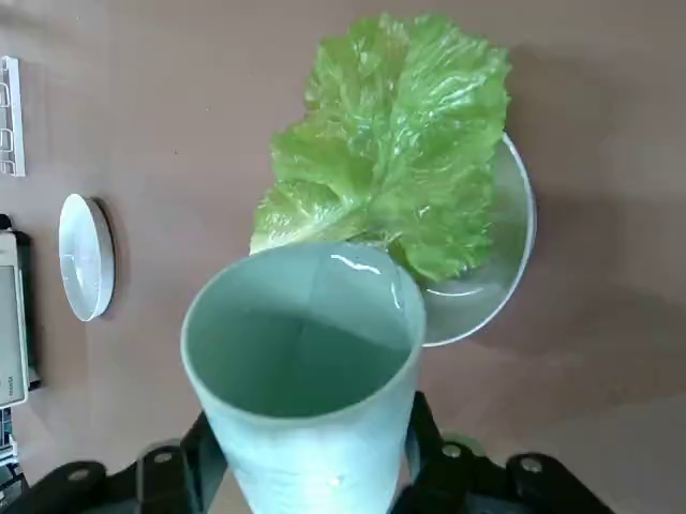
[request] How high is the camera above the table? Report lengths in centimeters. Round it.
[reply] 22 cm.
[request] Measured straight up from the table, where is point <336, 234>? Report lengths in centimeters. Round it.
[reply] 5 cm.
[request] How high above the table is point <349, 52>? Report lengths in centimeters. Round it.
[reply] 6 cm.
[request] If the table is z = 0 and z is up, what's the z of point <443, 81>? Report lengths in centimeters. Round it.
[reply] 6 cm.
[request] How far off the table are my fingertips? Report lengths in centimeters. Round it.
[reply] 11 cm.
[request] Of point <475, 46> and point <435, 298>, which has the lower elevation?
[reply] Point <435, 298>.
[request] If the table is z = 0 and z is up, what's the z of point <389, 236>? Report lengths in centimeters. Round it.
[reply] 5 cm.
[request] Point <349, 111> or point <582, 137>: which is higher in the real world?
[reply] Point <349, 111>.
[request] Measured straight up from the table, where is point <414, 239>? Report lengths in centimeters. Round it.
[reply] 5 cm.
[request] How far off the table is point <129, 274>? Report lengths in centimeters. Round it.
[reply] 0 cm.
